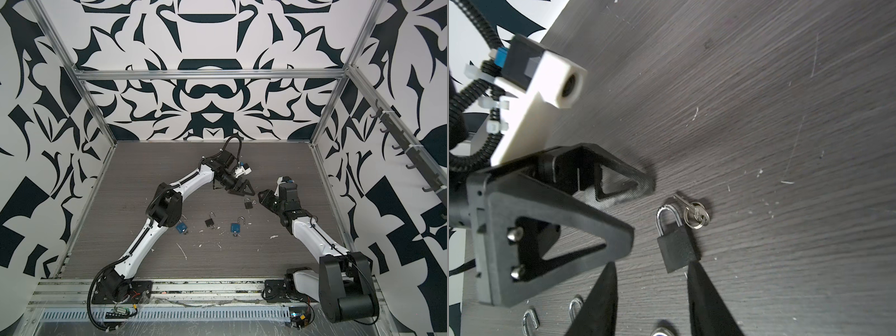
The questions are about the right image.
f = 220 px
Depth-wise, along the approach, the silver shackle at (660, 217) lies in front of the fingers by 0.100 metres.
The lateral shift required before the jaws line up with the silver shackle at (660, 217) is 0.009 metres to the right.
